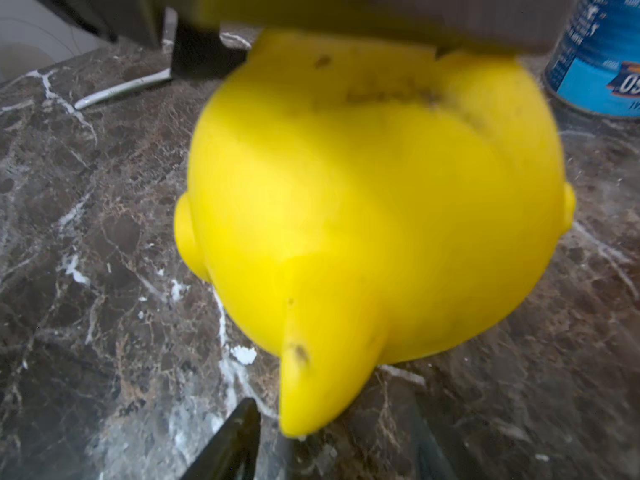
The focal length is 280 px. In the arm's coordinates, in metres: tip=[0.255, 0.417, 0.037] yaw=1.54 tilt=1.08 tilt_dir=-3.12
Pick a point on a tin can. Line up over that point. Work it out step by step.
Tin can: pixel (635, 49)
Going straight down, the gripper lands at: (339, 421)
Gap right in the image: about 0.174 m
Gap up in the image: about 0.168 m
Image right, in the arm's axes = (cos(yaw), sin(yaw)) = (cos(1.54), sin(1.54)) = (0.031, 1.000)
Image up, in the arm's axes = (-sin(yaw), cos(yaw)) = (-1.000, 0.031)
Move = gap right * image right + gap up * image up = 0.174 * (0.031, 1.000) + 0.168 * (-1.000, 0.031) = (-0.163, 0.179) m
Target = tip + move = (0.255, 0.417) + (-0.163, 0.179) = (0.092, 0.596) m
Length of the move = sqrt((-0.163)^2 + 0.179^2) = 0.242 m
Lined up before the move (within 0.02 m)? 0.242 >= 0.02, so no
